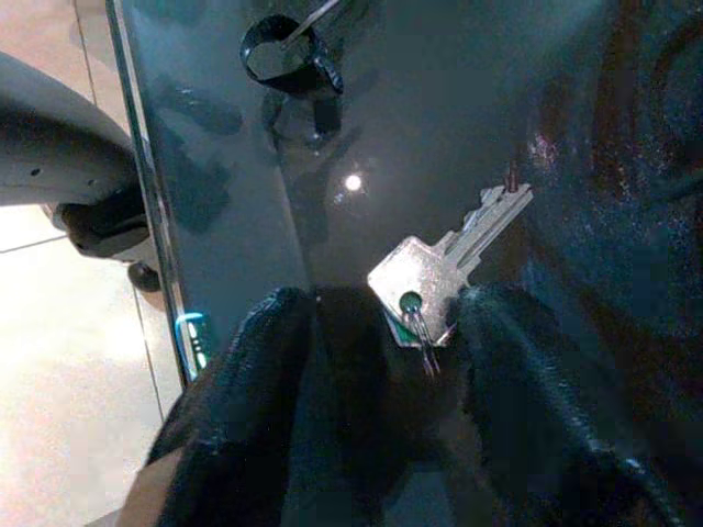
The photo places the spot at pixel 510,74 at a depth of 124 mm.
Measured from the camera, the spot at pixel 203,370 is 72 mm away.
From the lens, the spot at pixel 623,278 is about 110 mm away.
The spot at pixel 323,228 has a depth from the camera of 125 mm.
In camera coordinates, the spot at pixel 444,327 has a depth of 108 mm.
